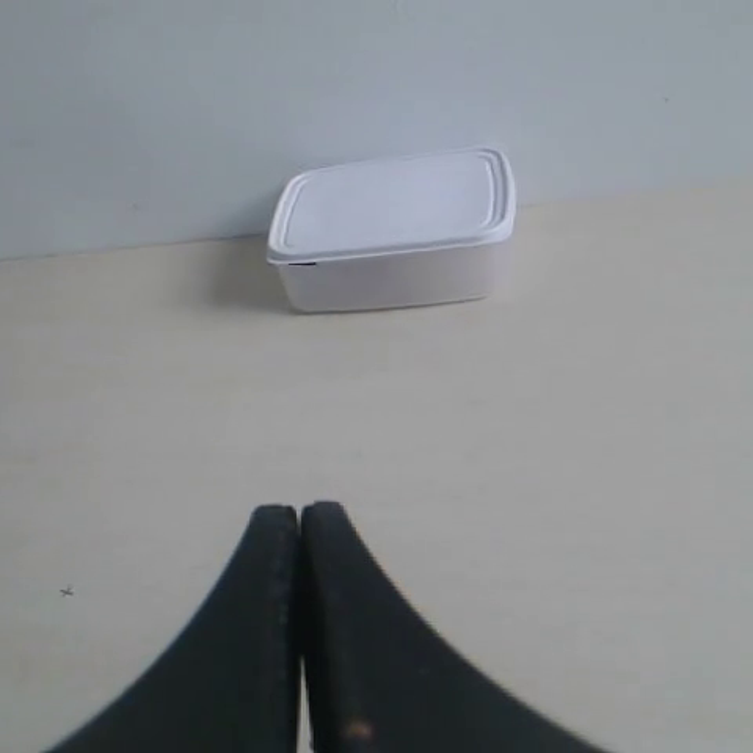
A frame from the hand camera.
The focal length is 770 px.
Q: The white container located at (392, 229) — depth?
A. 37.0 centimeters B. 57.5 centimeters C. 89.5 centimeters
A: B.
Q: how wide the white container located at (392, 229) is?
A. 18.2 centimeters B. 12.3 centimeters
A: A.
